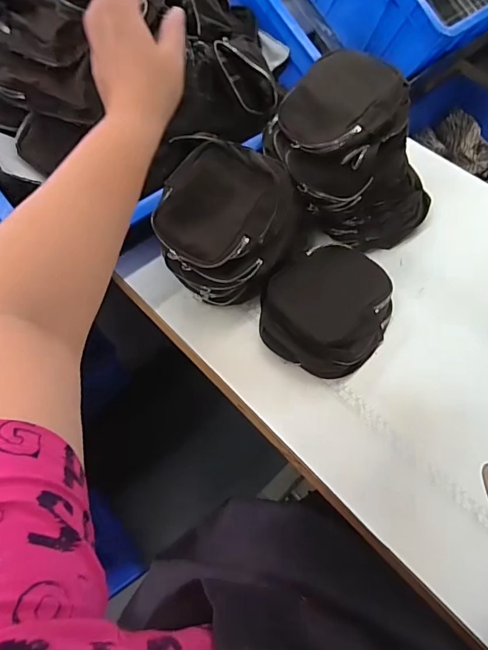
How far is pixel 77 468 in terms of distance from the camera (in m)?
0.26

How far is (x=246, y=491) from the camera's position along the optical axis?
1102mm

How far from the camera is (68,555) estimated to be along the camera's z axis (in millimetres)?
208

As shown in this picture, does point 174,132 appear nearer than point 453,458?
No

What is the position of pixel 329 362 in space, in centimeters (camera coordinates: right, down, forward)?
(9.8, 4.3, 49.0)

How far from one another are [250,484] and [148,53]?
0.97 m

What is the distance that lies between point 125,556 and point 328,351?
645 mm

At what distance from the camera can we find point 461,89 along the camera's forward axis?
106.6cm

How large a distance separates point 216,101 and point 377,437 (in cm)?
49.3

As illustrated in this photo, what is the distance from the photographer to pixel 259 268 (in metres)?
0.51

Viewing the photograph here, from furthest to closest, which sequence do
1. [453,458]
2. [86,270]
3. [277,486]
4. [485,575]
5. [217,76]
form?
[277,486], [217,76], [453,458], [485,575], [86,270]

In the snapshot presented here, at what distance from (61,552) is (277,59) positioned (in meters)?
0.72

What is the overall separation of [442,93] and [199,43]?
0.79m

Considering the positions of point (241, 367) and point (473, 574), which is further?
point (241, 367)

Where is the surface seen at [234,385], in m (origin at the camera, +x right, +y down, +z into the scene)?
(-0.011, 0.074, 0.530)

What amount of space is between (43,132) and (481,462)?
62.2 cm

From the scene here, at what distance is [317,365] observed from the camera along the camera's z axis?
49.3 cm

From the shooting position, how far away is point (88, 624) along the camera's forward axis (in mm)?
197

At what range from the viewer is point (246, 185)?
508 mm

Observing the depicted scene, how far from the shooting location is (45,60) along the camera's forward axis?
0.52 metres

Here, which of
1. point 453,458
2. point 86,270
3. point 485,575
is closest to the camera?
point 86,270

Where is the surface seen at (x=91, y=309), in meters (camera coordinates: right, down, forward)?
(-0.120, -0.012, 0.349)

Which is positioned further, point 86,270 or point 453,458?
point 453,458
